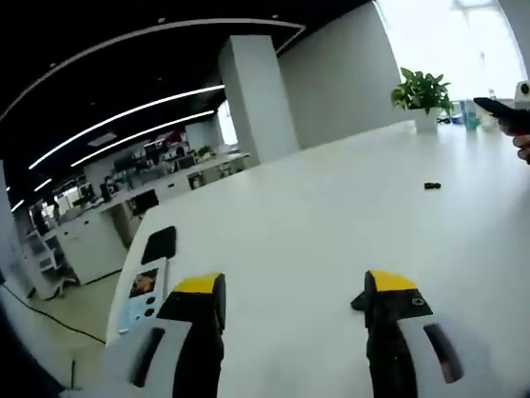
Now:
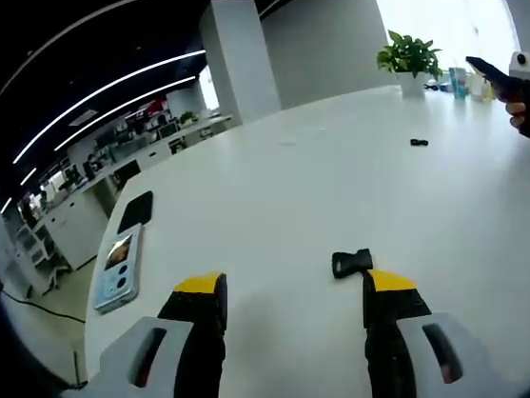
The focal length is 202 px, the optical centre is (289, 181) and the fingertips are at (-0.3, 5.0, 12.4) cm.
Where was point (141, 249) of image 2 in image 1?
[167, 283]
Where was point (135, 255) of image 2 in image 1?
[162, 288]
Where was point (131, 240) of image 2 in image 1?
[157, 273]
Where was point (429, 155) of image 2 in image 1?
[441, 196]
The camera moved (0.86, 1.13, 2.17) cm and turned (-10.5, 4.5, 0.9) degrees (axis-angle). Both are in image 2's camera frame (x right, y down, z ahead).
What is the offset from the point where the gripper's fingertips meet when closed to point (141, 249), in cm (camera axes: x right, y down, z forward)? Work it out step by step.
In image 1: (167, 283)
Lens distortion: too large to triangulate
Depth by eye ≈ 19.2 cm
Right of the camera ≈ -18.6 cm
Down from the camera ≈ 8.6 cm
Offset = (right, down, depth) − fingertips = (-18.6, 8.6, 19.2) − (-0.3, 5.0, 12.4) = (-18.3, 3.6, 6.8) cm
If I closed now, would that point be between the fingertips? no
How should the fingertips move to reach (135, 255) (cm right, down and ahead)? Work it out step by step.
In image 1: (162, 288)
Lens distortion: too large to triangulate
Depth by eye ≈ 17.2 cm
Right of the camera ≈ -17.9 cm
Down from the camera ≈ 8.7 cm
Offset = (right, down, depth) − fingertips = (-17.9, 8.7, 17.2) − (-0.3, 5.0, 12.4) = (-17.6, 3.7, 4.8) cm
If I closed now, would that point be between the fingertips? no
